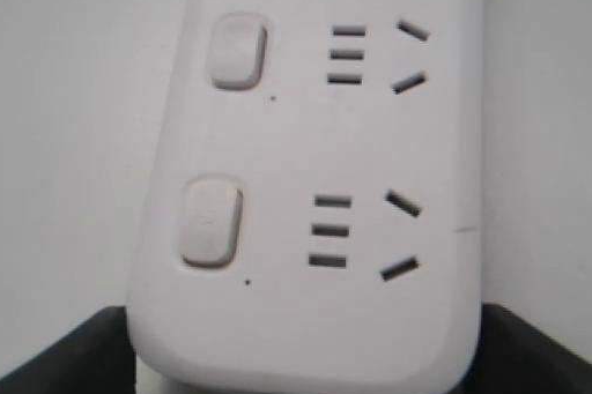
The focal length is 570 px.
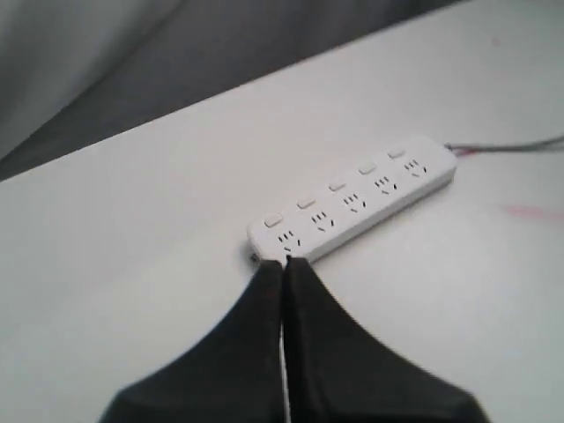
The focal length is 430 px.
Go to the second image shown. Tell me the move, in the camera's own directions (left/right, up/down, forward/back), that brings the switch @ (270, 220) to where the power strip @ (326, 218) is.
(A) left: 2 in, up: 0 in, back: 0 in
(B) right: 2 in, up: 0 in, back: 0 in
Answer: B
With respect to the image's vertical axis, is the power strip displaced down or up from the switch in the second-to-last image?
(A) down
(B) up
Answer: A
